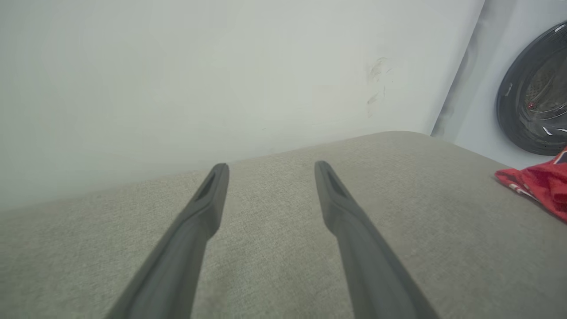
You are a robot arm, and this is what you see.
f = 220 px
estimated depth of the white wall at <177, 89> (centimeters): 39
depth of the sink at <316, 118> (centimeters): Not visible
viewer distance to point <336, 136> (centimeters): 67
